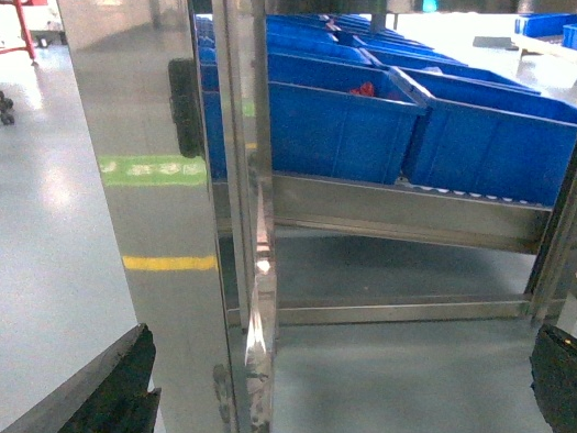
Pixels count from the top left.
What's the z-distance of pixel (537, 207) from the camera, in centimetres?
Somewhere near 86.5cm.
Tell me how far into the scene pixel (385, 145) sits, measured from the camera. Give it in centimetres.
The camera is 84.2cm from pixel (385, 145).
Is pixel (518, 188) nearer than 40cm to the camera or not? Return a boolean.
False
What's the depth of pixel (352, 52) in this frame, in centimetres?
Around 144.1cm.
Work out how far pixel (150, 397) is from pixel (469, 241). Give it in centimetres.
90.0cm or so.
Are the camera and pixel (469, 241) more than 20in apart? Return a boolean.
True
